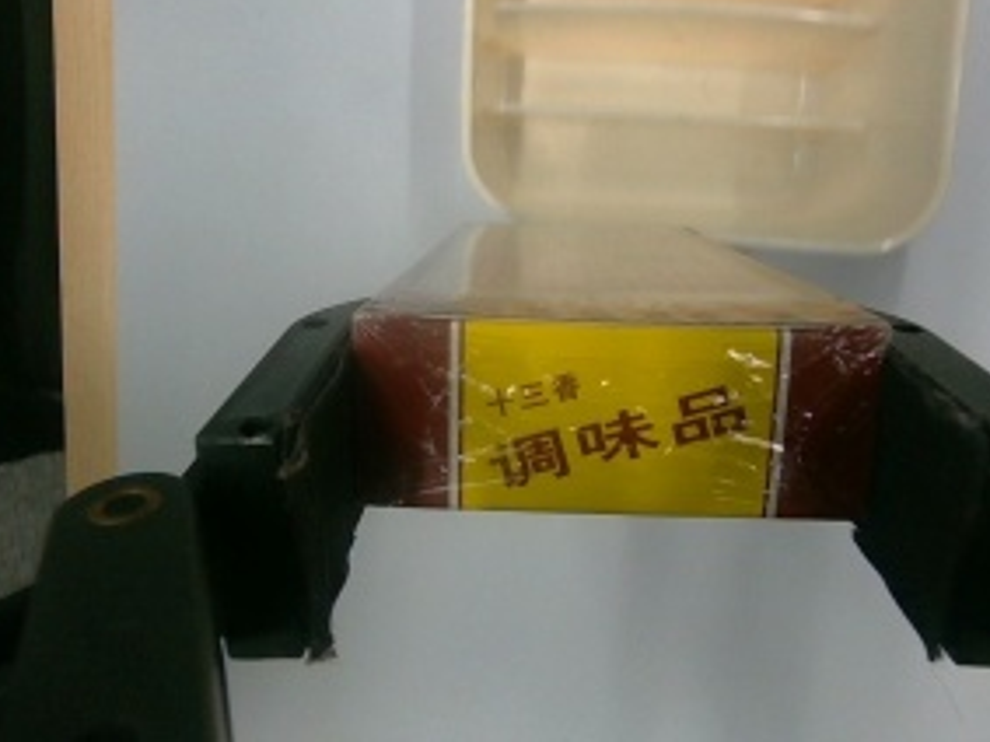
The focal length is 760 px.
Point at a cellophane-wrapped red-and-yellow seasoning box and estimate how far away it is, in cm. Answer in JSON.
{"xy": [610, 369], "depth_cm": 7.6}
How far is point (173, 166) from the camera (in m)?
0.306
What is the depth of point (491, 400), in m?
0.077
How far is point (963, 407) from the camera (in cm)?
7.0
